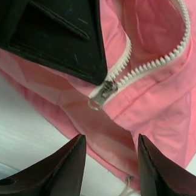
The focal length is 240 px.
### How much distance lies between the metal zipper slider seen at (103, 93) and point (28, 113), point to point? (Unit: cm)
14.2

### Tell me how far into the scene the metal zipper slider seen at (103, 93) sits, measured from the camera. (Unit: cm)
17.1

### what is distance of point (116, 76) to the camera
(Unit: cm)
17.5

### how much deeper in the frame is point (28, 113) than point (53, 56)
(Unit: cm)
14.6

### So how far away from us is point (187, 58) in this picture? (Unit: cm)
16.6

### Tell me how far into the scene point (176, 39) sits, measured from the camera. (Unit: cm)
18.2

### Let me know the depth of point (52, 145). (Unit: cm)
28.7

### What depth does the camera see point (194, 131) at? (Unit: cm)
31.0

